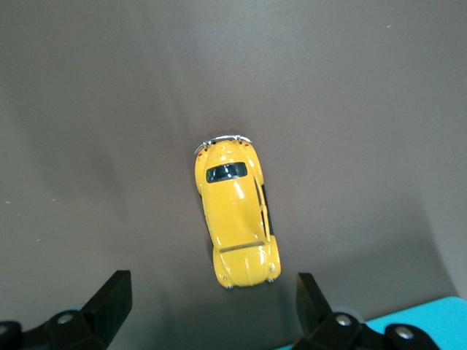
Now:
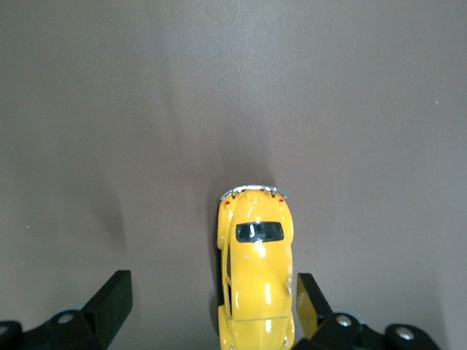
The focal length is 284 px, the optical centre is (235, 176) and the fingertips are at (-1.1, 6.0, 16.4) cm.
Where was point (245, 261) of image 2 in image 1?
[216, 197]
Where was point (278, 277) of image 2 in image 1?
[247, 207]
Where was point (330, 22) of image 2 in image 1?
out of view
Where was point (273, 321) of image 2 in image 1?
[256, 248]
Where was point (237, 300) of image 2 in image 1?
[215, 231]
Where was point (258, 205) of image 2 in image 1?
[225, 152]
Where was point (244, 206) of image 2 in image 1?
[213, 154]
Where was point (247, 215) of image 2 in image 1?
[216, 161]
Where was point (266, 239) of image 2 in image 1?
[232, 177]
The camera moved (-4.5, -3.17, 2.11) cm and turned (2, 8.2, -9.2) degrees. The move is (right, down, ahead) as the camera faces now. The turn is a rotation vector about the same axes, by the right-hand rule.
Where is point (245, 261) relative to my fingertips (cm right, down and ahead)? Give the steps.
Same point in image 1: (216, 197)
Lens distortion: small
Without the rotation = (216, 197) rotated by (-2, -8.2, 9.2) degrees = (171, 201)
Shift in x = 171 − 245 = -74 px
Pixels from centre = 171 − 235 = -64 px
Depth = (focal length × move right − pixels from centre × move ahead) ÷ shift = (284 × (-4.5) − (-64) × 2.11) ÷ (-74) = (-1278 − (-135.04)) ÷ (-74) = -1142.96 ÷ (-74) = 15.4 cm
Right of the camera = (x − centre x) × depth ÷ focal length = (245 − 235) × 15.4 ÷ 284 = 0.5 cm
Down from the camera = (y − centre y) × depth ÷ focal length = (261 − 176) × 15.4 ÷ 284 = 4.6 cm
From the fingertips = (right, down, depth) − fingertips = (0.5, 4.6, 15.4) − (-1.1, 6.0, 16.4) = (1.6, -1.4, -1.0) cm
If I closed now, would that point be between the fingertips? maybe
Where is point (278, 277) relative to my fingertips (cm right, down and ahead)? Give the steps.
Same point in image 1: (247, 207)
Lens distortion: small
Without the rotation = (247, 207) rotated by (-2, -8.2, 9.2) degrees = (200, 216)
Shift in x = 200 − 278 = -78 px
Pixels from centre = 200 − 235 = -35 px
Depth = (focal length × move right − pixels from centre × move ahead) ÷ shift = (284 × (-4.5) − (-35) × 2.11) ÷ (-78) = (-1278 − (-73.85)) ÷ (-78) = -1204.15 ÷ (-78) = 15.4 cm
Right of the camera = (x − centre x) × depth ÷ focal length = (278 − 235) × 15.4 ÷ 284 = 2.3 cm
Down from the camera = (y − centre y) × depth ÷ focal length = (277 − 176) × 15.4 ÷ 284 = 5.5 cm
From the fingertips = (right, down, depth) − fingertips = (2.3, 5.5, 15.4) − (-1.1, 6.0, 16.4) = (3.4, -0.5, -1.0) cm
If I closed now, would that point be between the fingertips? maybe
